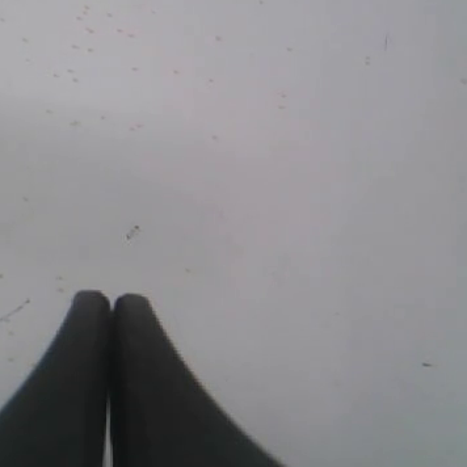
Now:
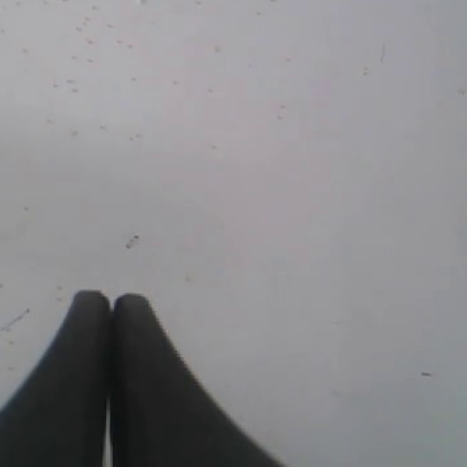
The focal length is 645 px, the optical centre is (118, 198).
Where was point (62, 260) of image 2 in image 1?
[61, 251]
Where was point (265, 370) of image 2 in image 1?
[265, 361]
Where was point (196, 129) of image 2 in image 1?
[196, 119]
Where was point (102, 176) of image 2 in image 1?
[102, 166]
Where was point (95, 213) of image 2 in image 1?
[94, 203]
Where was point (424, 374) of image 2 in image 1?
[424, 365]
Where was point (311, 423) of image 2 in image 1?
[311, 414]
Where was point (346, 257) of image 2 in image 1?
[347, 248]
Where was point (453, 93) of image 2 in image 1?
[455, 84]
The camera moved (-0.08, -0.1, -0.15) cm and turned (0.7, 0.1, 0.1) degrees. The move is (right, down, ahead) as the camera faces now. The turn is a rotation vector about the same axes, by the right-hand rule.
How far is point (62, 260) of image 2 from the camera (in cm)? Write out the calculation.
In image 1: (61, 251)
Lens distortion: small
Corrected for the turn = (61, 251) rotated by (-0.7, -0.1, -0.1) degrees = (60, 259)
Parallax in x = 60 - 62 = -2 px, too small to triangulate
Estimated depth ≈ 31.0 cm
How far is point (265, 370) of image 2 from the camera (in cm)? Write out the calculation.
In image 1: (265, 361)
Lens distortion: small
Corrected for the turn = (265, 361) rotated by (-0.7, -0.1, -0.1) degrees = (265, 369)
Parallax in y = 369 - 370 = -1 px, too small to triangulate
Estimated depth ≈ 29.9 cm
